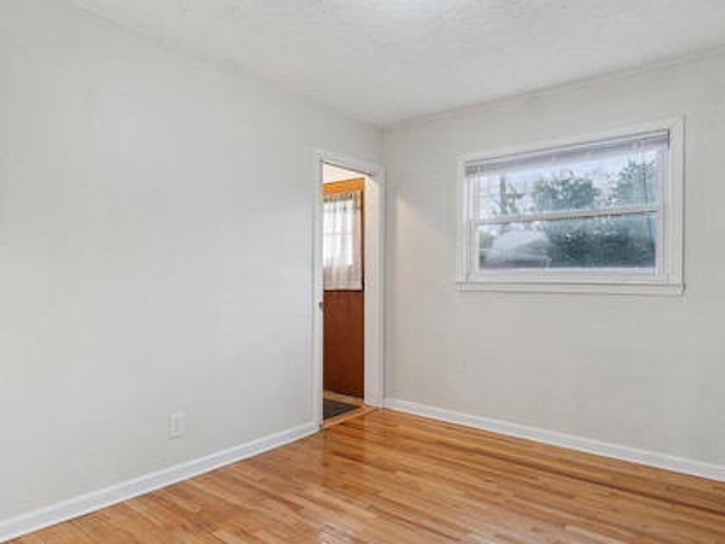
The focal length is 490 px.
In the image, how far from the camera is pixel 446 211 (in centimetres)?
407

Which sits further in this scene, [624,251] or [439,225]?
[439,225]

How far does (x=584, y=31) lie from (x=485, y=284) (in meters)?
1.78

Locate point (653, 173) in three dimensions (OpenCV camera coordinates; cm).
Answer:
(184, -62, 327)

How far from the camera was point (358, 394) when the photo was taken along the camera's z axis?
4771 mm

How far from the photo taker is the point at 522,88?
11.8ft

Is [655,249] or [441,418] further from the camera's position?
[441,418]

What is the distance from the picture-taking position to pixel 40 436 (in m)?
2.19

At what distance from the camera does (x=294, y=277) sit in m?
3.58

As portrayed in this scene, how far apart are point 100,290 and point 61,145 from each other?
0.73 m

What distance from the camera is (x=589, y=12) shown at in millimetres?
2570

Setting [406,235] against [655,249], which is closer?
[655,249]

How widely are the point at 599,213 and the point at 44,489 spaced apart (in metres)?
3.64

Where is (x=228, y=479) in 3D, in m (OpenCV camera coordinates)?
(-0.79, 1.22, 2.80)

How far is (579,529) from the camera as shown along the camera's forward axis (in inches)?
92.5

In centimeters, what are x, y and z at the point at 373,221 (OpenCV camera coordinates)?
(9, -44, 440)

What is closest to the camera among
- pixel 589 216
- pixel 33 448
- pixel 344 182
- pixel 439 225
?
pixel 33 448

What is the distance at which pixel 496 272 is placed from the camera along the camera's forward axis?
3.87m

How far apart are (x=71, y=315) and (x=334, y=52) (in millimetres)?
2069

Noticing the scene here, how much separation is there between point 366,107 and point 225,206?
4.94 feet

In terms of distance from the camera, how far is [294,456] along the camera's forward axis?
3190 millimetres

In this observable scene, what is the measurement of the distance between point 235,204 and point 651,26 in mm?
2533

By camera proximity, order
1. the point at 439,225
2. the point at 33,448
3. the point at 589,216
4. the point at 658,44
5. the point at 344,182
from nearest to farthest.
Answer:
the point at 33,448
the point at 658,44
the point at 589,216
the point at 439,225
the point at 344,182
